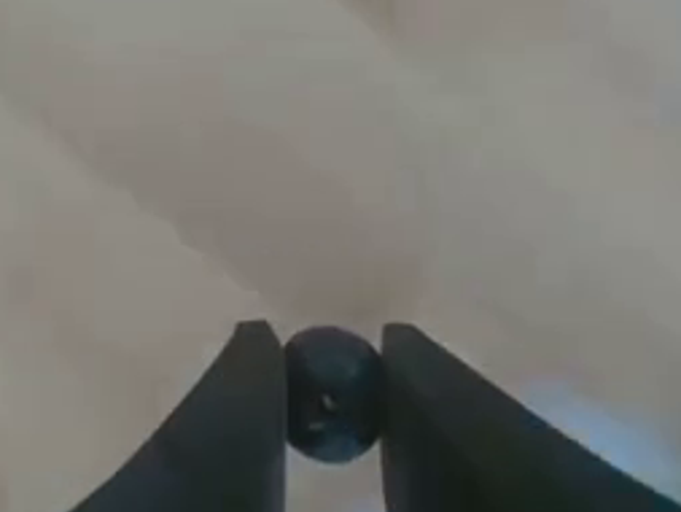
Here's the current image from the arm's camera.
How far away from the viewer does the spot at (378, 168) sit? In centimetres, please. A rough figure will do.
About 29 centimeters.
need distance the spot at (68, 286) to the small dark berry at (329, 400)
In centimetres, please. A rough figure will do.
Around 22 centimeters.
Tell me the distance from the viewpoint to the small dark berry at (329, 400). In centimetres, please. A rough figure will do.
Depth: 10 centimeters.
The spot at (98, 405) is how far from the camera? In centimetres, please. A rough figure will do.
About 30 centimeters.
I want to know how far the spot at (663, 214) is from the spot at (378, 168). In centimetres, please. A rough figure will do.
Looks like 9 centimeters.
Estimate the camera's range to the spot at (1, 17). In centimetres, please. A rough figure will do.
Roughly 27 centimeters from the viewpoint.
